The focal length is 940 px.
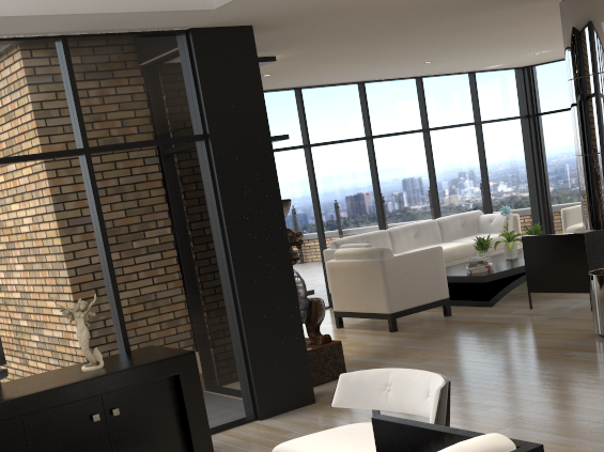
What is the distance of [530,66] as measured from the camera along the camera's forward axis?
14.0m

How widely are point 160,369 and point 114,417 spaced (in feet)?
1.26

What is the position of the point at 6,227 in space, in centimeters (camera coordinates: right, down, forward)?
(-180, 2, 592)

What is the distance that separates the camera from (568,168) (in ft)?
45.7

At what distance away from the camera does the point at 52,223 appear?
6076 millimetres

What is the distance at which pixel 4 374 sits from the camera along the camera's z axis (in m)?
5.37

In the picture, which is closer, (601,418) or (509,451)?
(509,451)

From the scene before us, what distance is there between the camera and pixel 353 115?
487 inches

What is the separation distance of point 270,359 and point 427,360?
1.66 m

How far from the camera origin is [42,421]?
17.2ft

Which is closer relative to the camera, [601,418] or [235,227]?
[601,418]

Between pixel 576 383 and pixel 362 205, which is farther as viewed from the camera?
pixel 362 205

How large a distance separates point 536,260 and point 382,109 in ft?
13.1

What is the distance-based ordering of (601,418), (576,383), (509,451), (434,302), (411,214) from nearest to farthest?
(509,451)
(601,418)
(576,383)
(434,302)
(411,214)

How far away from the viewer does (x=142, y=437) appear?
18.2ft

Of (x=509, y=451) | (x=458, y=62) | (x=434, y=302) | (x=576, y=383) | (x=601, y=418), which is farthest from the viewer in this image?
(x=458, y=62)

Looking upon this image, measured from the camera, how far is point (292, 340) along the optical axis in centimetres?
688

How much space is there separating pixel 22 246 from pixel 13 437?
131cm

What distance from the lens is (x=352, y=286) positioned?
9.87 m

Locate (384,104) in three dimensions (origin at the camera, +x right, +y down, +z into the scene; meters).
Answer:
(1.09, -1.58, 12.65)

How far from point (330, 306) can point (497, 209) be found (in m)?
3.28

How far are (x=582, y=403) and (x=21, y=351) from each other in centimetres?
352

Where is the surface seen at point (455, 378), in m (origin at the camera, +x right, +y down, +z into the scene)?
(1.16, 1.15, 7.00)
